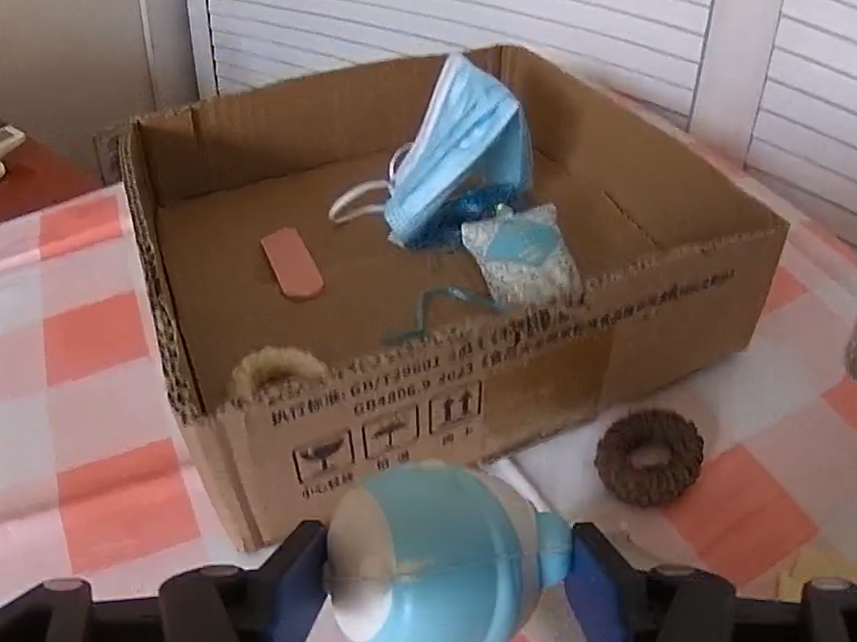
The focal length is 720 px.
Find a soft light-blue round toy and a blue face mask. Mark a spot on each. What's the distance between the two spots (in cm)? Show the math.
Soft light-blue round toy: at (444, 561), depth: about 12.9 cm
Blue face mask: at (465, 166), depth: about 33.5 cm
Gap across the image: about 13.2 cm
Depth gap = 33.5 - 12.9 = 20.6 cm
Straight-line distance = sqrt(gap across the image^2 + depth gap^2) = sqrt(13.2^2 + 20.6^2) = 24.5 cm
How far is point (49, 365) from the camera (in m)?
0.321
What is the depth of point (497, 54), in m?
0.446
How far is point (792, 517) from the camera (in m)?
0.271
